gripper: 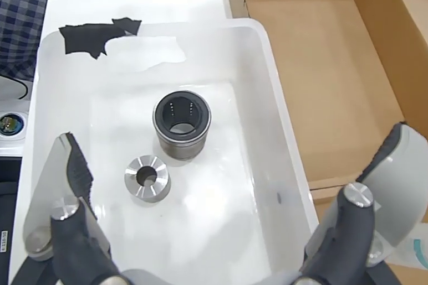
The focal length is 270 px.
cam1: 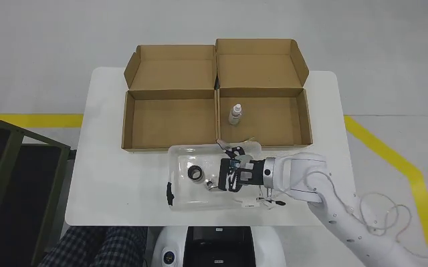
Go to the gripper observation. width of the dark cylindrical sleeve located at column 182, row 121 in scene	4.7 cm
